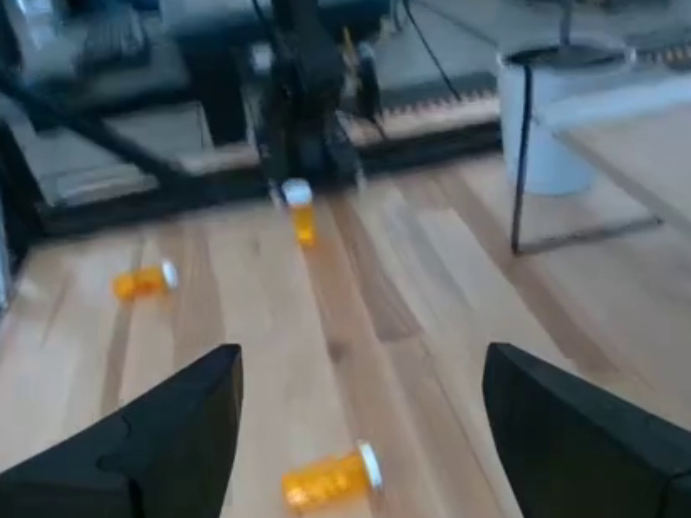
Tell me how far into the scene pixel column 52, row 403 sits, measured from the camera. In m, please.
about 0.442 metres
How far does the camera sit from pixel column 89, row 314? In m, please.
about 0.538 metres
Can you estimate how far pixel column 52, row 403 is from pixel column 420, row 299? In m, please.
about 0.333 metres
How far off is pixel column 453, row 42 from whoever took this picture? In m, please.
about 3.710 metres
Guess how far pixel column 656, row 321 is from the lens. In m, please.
about 0.451 metres
